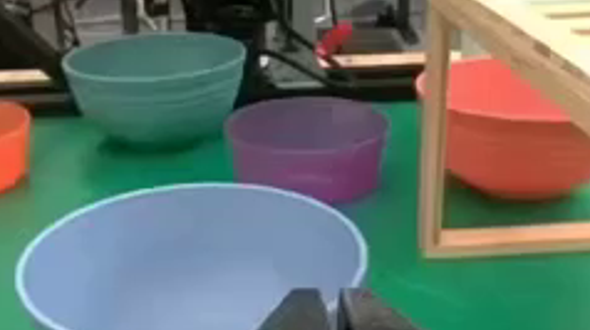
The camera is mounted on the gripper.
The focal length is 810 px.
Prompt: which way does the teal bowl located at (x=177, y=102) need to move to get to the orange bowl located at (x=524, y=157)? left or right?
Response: right

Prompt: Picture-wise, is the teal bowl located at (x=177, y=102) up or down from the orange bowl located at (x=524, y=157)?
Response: up

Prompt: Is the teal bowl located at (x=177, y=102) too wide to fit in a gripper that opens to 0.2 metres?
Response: No

